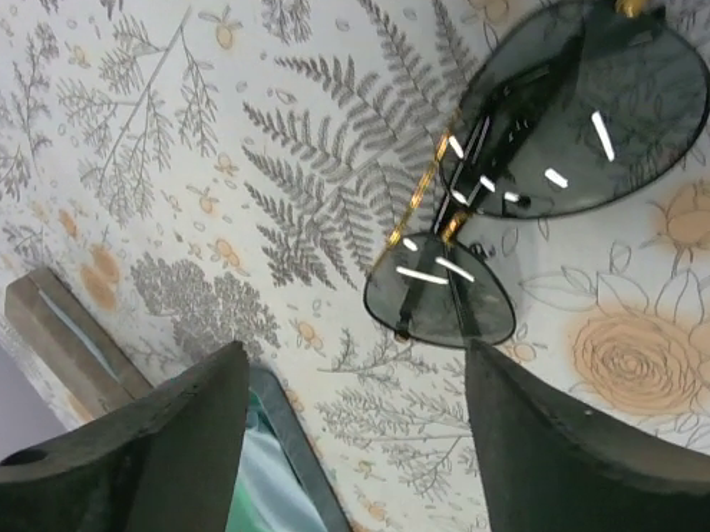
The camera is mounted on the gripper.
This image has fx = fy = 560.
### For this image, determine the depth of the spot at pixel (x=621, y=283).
17.0 cm

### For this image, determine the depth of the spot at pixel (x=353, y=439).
30.9 cm

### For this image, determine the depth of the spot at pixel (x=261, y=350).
31.9 cm

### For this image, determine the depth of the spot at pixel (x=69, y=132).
32.3 cm

